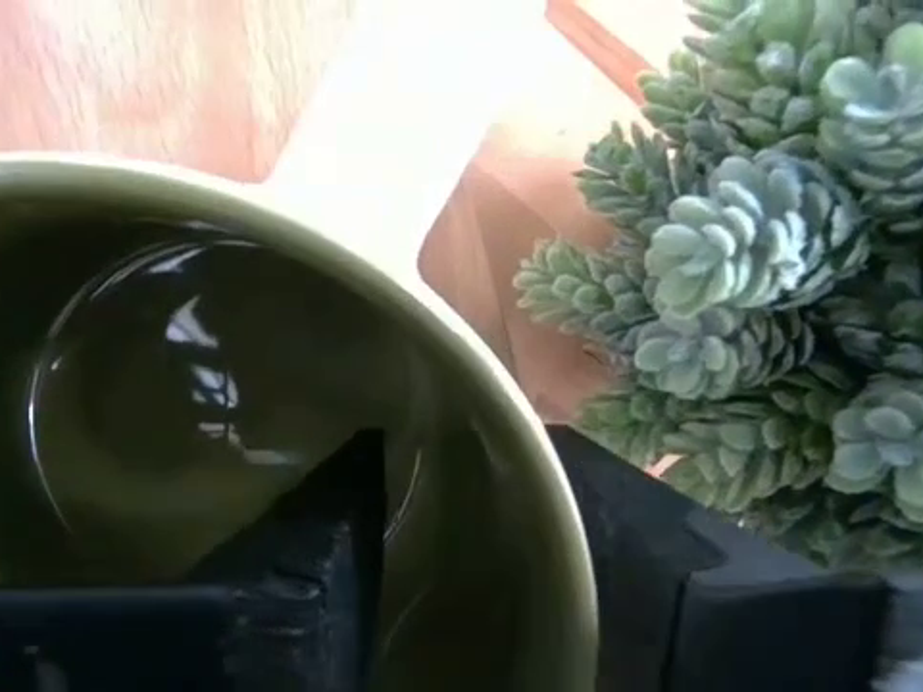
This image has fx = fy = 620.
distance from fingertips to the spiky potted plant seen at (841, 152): 3 in
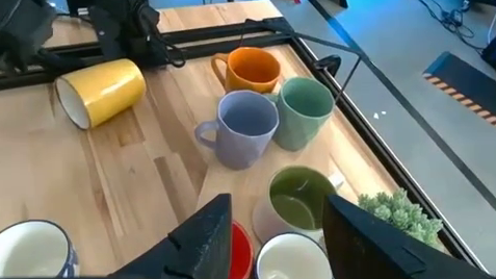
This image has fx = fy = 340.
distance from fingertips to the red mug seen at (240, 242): 11 in
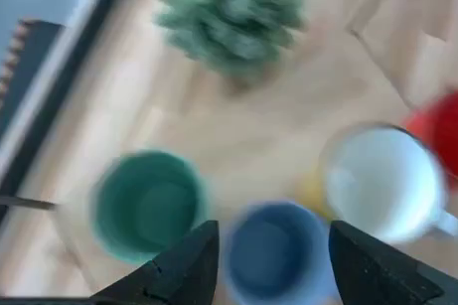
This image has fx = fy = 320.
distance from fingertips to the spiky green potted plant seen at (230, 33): 10 in
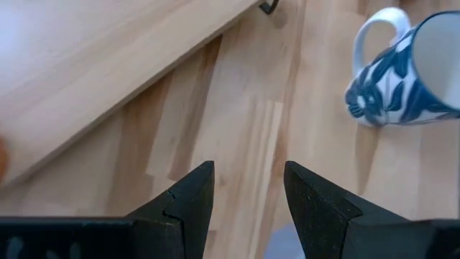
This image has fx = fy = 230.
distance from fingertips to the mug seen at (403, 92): 6 in
